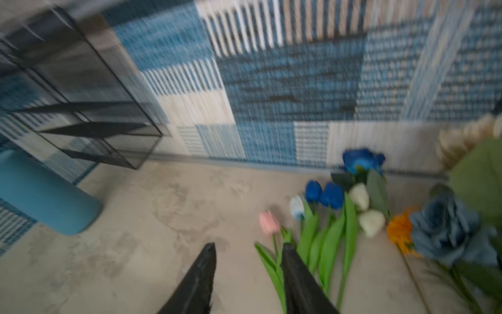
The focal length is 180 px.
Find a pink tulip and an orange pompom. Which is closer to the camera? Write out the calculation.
Pink tulip: pixel (268, 222), depth: about 31.8 cm
Orange pompom: pixel (399, 231), depth: about 25.3 cm
Comparison: 25.3 < 31.8
Closer to the camera: orange pompom
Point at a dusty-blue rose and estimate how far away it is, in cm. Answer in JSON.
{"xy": [448, 231], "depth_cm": 19.4}
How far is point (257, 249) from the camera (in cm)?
31.8
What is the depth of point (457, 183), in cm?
19.0
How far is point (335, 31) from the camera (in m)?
0.254
